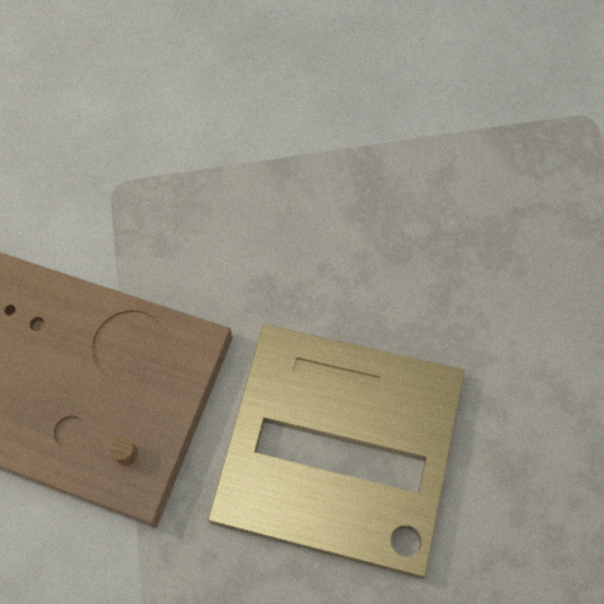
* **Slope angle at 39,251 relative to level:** 0°
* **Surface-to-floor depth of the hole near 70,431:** 4 millimetres
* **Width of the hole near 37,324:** 11 millimetres
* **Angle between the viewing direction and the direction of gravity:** 22°
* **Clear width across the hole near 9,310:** 8 millimetres
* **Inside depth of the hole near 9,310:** 13 millimetres
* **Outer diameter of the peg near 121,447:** 15 millimetres
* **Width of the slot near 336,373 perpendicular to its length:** 10 millimetres
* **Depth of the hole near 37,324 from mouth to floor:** 8 millimetres
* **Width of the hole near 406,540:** 19 millimetres
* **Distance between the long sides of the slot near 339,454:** 24 millimetres
